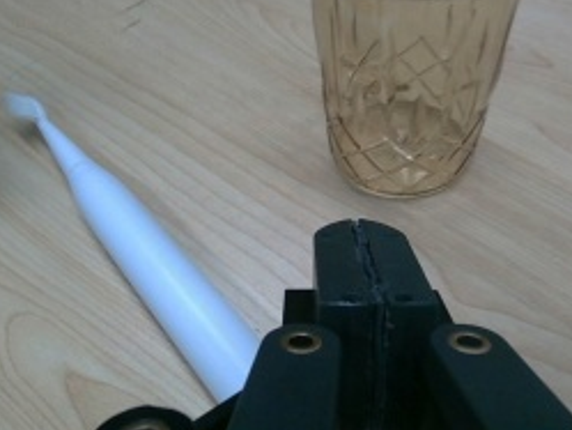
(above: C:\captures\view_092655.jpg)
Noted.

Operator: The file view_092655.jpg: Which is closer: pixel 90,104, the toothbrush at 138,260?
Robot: The toothbrush at 138,260 is closer.
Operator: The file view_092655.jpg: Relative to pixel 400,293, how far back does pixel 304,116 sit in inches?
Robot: by 7.8 inches
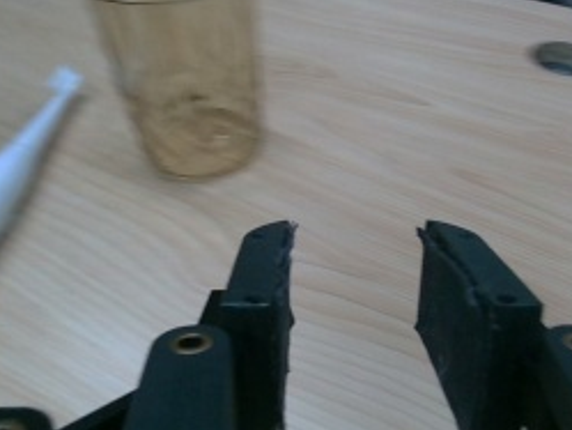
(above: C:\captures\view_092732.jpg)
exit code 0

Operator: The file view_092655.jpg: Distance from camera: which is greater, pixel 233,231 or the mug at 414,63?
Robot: Pixel 233,231 is the more distant one.
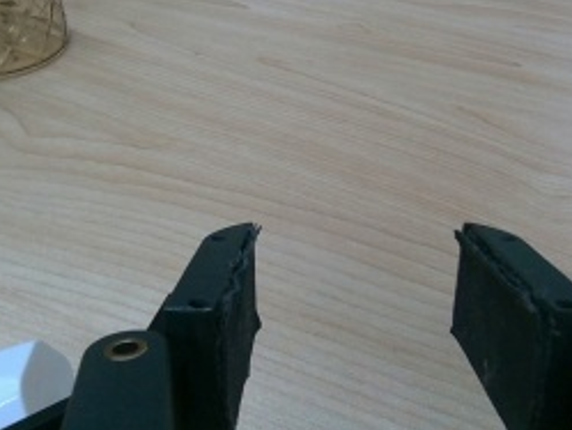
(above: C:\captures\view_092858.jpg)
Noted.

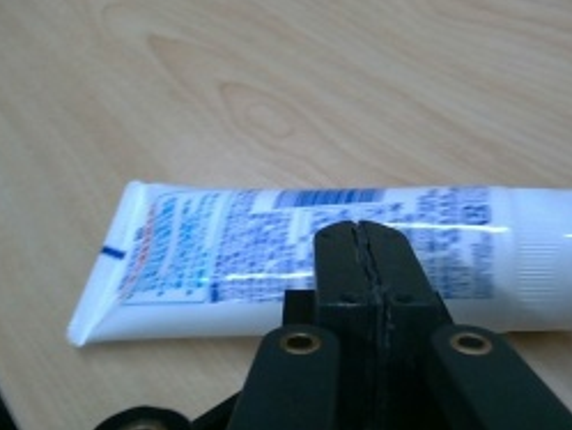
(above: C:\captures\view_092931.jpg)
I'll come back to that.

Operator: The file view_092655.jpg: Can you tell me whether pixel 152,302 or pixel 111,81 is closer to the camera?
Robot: Should be pixel 152,302.
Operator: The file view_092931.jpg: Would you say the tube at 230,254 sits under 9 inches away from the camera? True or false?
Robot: true
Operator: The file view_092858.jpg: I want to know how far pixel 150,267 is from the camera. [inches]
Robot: Its depth is about 7.7 inches.
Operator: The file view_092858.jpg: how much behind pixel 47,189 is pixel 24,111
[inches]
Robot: Something like 1.5 inches.
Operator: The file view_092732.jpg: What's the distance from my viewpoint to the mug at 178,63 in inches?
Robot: Roughly 9.2 inches from the viewpoint.
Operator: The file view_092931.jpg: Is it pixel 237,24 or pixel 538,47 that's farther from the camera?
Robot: Pixel 237,24 is deeper.
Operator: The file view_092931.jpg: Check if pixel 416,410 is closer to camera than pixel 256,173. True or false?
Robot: true
